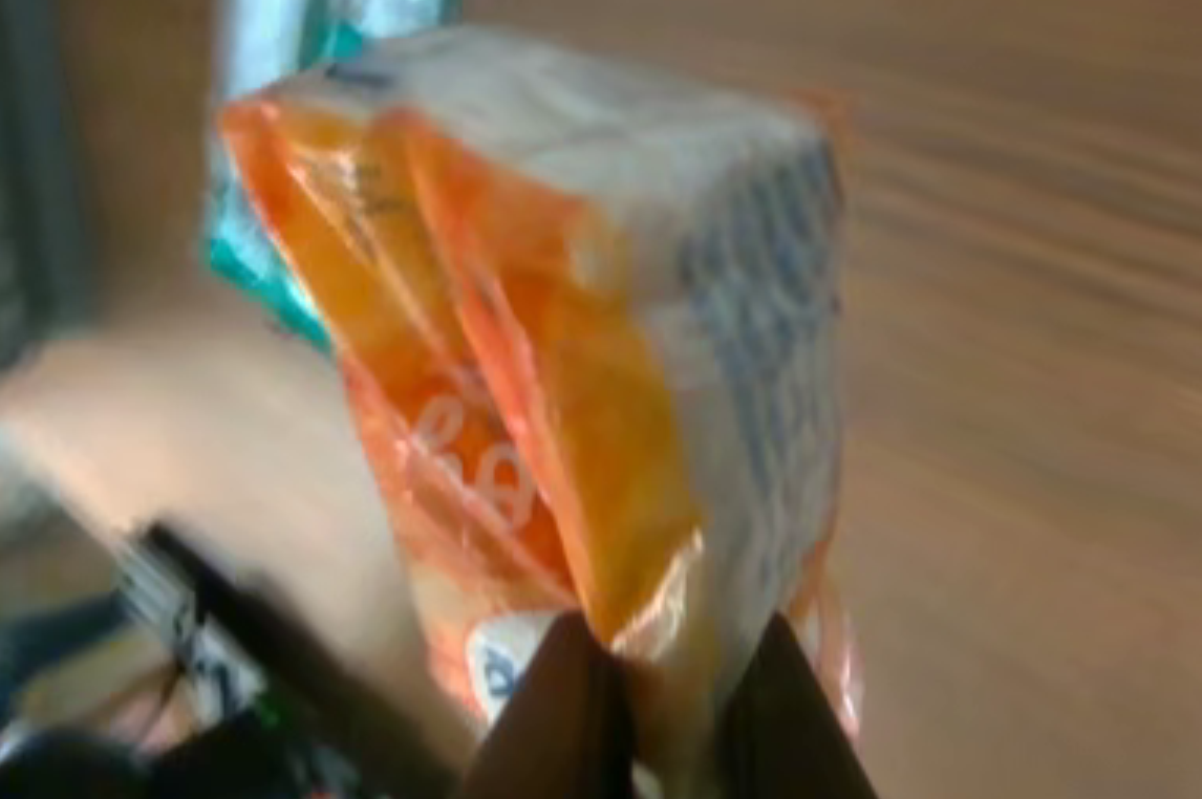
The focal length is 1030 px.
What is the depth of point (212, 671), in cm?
56.3
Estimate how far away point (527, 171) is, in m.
0.079
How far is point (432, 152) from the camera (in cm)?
8.4
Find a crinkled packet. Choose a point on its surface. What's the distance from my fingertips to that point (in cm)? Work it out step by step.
Where the fingertips would meet: at (652, 673), depth ~ 9.5 cm
Crinkled packet: at (549, 212), depth ~ 7.5 cm
Ahead = object depth - fingertip depth = 7.5 - 9.5 = -2.0 cm
Right of the fingertips ~ -0.8 cm
Down from the fingertips ~ -4.1 cm
Total distance = sqrt(ahead**2 + right**2 + down**2) = sqrt((-2.0)**2 + (-0.8)**2 + (-4.1)**2) = 4.6 cm
